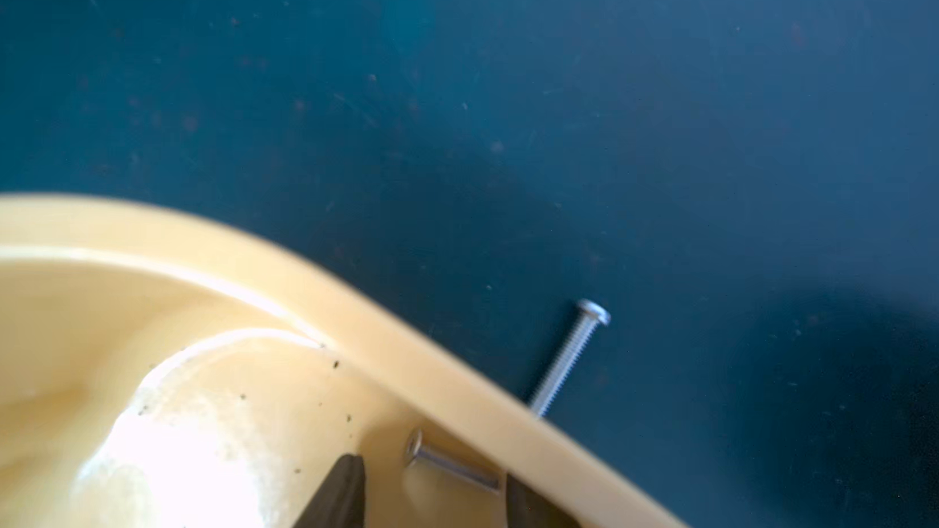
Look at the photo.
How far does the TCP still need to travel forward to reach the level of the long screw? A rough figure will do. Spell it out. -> one inch
